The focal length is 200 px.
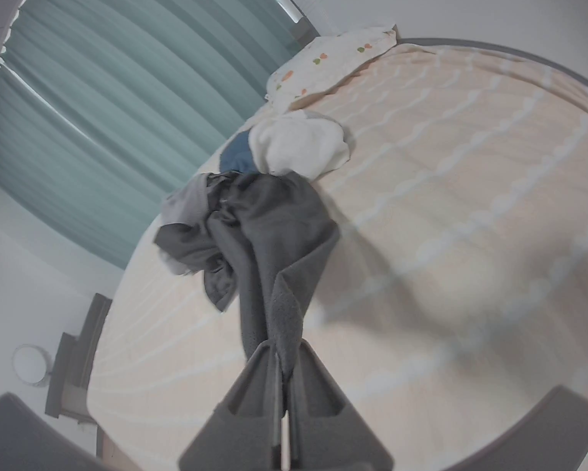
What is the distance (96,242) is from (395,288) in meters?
3.04

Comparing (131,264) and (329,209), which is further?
(131,264)

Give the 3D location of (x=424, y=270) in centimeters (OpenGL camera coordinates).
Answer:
(10.9, -2.9, -14.9)

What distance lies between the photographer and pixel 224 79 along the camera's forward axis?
43.09 inches

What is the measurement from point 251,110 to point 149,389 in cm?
159.6

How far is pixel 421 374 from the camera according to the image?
110mm

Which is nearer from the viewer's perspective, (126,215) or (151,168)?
(151,168)

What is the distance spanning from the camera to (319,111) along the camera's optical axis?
17.11 inches

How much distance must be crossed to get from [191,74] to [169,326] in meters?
1.50

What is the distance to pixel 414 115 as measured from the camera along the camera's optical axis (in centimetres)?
24.8

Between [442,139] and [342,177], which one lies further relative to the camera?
[342,177]

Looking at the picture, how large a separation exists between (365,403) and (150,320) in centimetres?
56.7

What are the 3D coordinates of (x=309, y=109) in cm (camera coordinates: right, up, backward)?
(4.6, 33.6, -48.0)

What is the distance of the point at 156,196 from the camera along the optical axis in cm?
160.4

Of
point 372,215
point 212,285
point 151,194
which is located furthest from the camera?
point 151,194

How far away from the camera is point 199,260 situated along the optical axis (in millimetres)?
335

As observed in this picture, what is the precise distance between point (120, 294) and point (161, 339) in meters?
0.97

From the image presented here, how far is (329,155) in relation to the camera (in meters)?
0.28

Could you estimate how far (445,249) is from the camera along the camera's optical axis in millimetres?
146

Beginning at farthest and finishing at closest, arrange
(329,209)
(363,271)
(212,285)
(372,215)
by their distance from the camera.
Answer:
1. (212,285)
2. (329,209)
3. (372,215)
4. (363,271)

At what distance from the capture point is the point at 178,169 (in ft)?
4.85

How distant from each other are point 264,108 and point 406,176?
0.97m

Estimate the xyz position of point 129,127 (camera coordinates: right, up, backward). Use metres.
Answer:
(-1.260, 0.850, -1.124)
